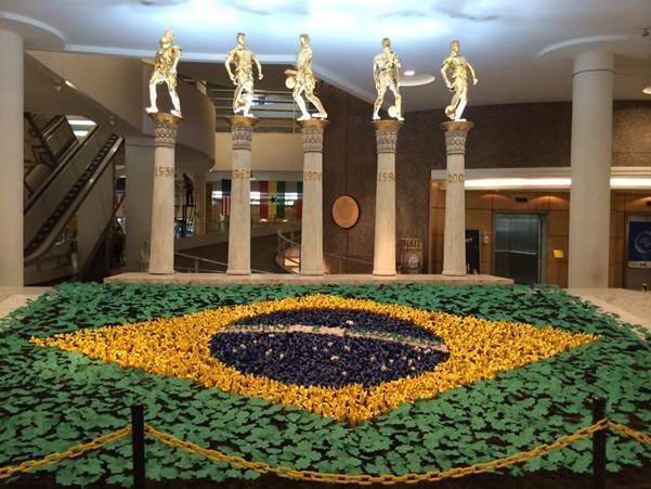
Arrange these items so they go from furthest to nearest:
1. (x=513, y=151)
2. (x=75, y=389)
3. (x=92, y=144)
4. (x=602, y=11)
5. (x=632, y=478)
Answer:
(x=92, y=144) > (x=513, y=151) > (x=602, y=11) > (x=75, y=389) > (x=632, y=478)

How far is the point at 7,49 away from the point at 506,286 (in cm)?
1015

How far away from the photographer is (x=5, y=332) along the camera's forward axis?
272 inches

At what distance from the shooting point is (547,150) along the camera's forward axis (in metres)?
14.3

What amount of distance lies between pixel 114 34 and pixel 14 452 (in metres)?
9.08

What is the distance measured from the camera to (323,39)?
10719 mm

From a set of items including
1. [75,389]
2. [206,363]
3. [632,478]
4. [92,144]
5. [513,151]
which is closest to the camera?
[632,478]

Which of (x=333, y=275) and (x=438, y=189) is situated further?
(x=438, y=189)

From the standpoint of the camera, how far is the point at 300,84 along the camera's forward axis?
1010 cm

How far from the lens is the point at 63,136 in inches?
805

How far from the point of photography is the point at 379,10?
9.35m

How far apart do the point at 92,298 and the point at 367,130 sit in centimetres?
1053

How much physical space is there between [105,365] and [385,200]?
6.37 metres

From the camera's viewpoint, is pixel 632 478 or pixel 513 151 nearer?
pixel 632 478

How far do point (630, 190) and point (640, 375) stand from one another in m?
10.8

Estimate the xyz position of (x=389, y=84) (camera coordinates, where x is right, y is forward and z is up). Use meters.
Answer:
(1.21, 10.11, 3.03)

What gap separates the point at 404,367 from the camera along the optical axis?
6.37 metres

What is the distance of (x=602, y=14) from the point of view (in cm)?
907

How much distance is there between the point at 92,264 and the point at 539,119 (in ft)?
46.2

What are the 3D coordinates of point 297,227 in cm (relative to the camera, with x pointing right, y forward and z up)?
(-135, 2564, 83)

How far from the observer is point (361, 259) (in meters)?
16.6

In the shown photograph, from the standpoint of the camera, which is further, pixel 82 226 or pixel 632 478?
pixel 82 226

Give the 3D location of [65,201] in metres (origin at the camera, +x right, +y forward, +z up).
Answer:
(-8.03, 16.56, 1.34)
